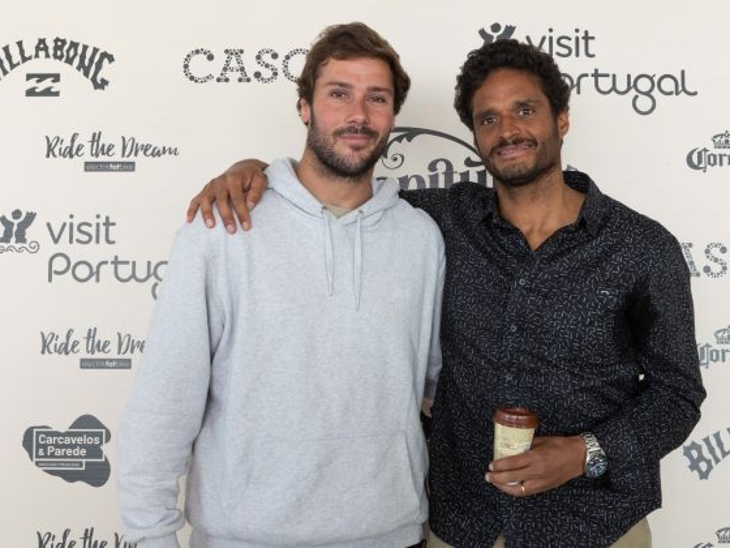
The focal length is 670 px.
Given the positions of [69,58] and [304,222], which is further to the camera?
[69,58]

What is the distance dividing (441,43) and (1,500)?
1.71 m

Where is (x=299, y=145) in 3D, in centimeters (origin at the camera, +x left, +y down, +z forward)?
(18, -35, 183)

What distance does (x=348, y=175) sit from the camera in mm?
1267

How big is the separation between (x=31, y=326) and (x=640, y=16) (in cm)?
184

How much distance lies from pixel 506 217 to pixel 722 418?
941 mm

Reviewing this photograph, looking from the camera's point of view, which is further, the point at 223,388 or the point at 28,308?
the point at 28,308

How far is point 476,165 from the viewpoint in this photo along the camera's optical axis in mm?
1829

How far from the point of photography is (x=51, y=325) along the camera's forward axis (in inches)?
71.0

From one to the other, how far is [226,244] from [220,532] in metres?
0.49

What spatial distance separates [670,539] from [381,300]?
3.96 ft

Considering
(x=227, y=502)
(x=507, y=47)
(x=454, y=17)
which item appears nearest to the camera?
(x=227, y=502)

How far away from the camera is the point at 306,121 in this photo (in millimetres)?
1372

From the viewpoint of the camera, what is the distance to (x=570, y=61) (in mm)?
1795

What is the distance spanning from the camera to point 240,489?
1.13 metres

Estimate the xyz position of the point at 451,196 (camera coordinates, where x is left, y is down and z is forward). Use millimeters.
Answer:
(-191, -171, 1465)

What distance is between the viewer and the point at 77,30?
1815mm

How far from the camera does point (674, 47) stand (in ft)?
5.89

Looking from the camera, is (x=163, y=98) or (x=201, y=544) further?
(x=163, y=98)

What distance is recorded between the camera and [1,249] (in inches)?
71.0

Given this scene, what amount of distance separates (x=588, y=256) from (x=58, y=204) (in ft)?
4.53

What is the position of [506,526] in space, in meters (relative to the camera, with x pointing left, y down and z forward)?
(-0.26, 0.46, 1.21)

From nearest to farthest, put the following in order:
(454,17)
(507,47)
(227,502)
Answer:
(227,502) → (507,47) → (454,17)
